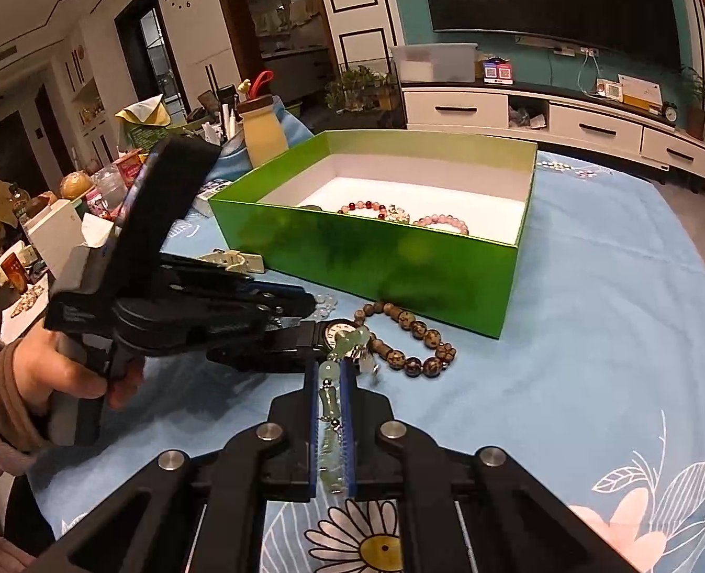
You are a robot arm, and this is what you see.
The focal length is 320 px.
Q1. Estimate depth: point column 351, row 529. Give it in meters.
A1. 0.13 m

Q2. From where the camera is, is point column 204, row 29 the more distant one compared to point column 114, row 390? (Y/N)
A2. Y

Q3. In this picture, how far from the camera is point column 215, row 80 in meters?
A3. 2.31 m

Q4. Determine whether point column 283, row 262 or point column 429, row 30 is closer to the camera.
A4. Point column 283, row 262

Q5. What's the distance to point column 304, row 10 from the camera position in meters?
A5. 2.89 m

